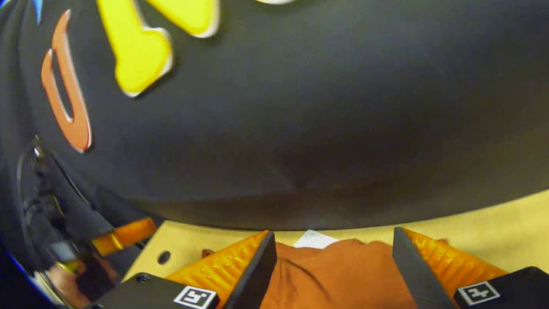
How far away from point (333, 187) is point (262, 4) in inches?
9.33

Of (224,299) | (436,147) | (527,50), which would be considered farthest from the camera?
(436,147)

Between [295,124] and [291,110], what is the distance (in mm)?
17

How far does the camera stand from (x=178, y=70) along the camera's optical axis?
0.736 feet

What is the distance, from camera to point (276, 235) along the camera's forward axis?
47.1 centimetres

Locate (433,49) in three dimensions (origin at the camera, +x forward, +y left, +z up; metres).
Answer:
(0.135, -0.112, 0.086)

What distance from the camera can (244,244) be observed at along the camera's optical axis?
125 mm

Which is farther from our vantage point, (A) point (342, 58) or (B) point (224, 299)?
(A) point (342, 58)

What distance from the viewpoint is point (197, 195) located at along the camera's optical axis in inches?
15.72

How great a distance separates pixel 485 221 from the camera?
0.802ft

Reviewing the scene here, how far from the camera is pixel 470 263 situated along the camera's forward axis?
7.0 cm

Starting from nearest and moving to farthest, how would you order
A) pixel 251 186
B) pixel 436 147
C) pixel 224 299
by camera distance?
pixel 224 299 < pixel 436 147 < pixel 251 186

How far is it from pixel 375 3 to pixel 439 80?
0.09m

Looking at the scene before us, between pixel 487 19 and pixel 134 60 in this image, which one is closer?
pixel 487 19

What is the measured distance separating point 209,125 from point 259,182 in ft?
0.35

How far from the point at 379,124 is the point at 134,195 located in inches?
21.72

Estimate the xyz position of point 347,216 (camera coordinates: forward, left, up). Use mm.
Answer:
(348, -105, -108)

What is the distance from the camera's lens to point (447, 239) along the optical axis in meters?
0.27

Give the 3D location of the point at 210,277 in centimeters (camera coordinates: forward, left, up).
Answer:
(9.2, 3.1, -5.9)

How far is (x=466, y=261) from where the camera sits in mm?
73

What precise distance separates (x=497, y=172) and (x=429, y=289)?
0.799ft

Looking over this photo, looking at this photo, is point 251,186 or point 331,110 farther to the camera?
point 251,186

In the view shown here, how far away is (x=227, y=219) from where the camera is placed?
1.560 ft
